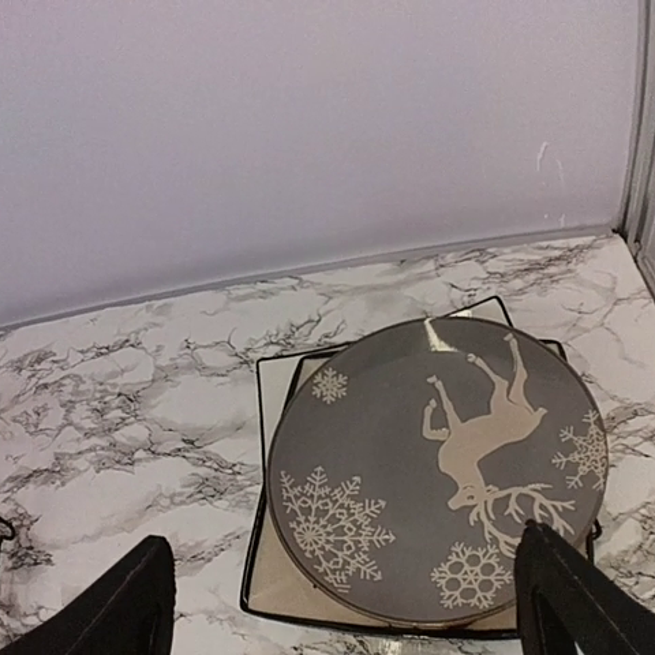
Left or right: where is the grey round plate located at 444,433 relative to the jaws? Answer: right
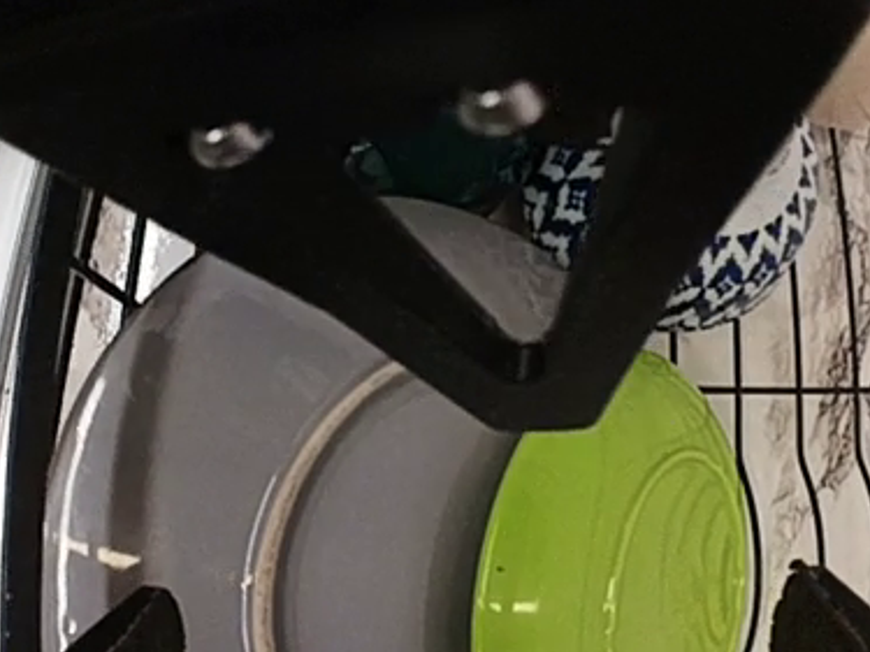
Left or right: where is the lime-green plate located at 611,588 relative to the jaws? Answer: right
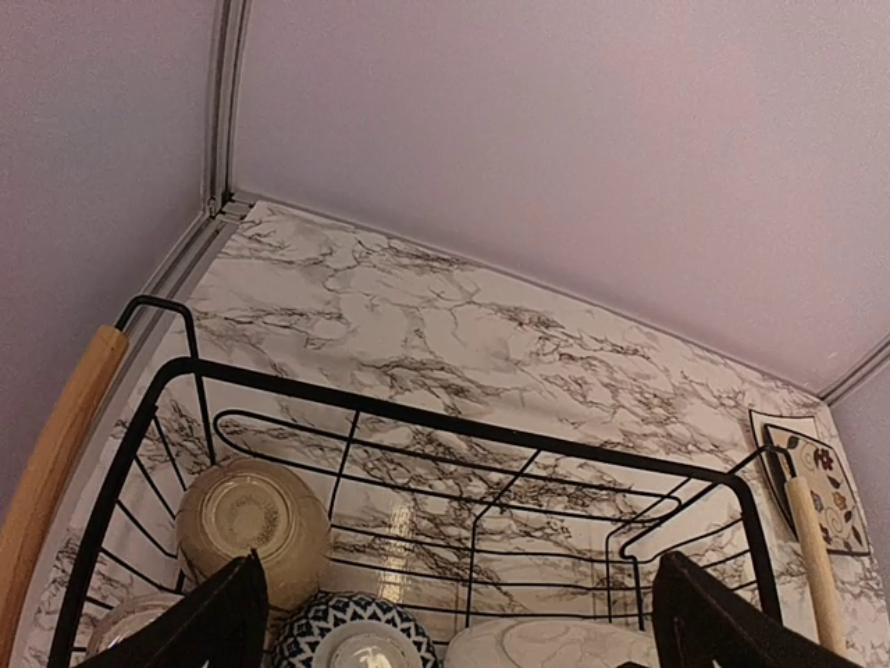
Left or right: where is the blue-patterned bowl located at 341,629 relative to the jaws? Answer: left
